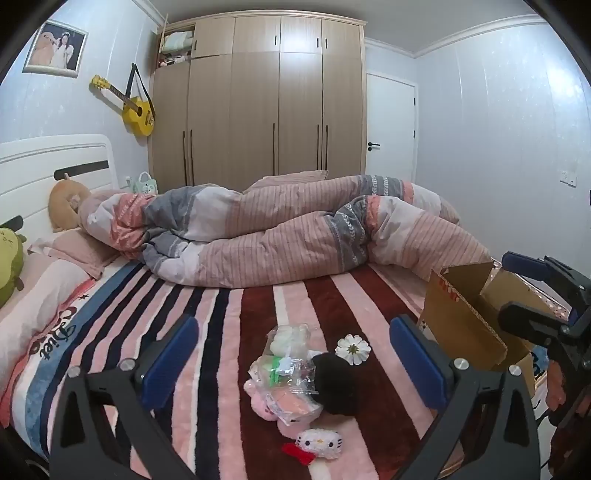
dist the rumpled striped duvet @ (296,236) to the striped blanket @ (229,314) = 25.1 cm
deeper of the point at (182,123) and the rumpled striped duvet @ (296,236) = the point at (182,123)
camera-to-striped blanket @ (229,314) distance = 45.2 cm
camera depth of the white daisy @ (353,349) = 32.9 cm
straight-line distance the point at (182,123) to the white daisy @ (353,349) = 223.4 cm
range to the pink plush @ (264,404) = 23.3 cm
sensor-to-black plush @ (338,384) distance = 23.0 cm
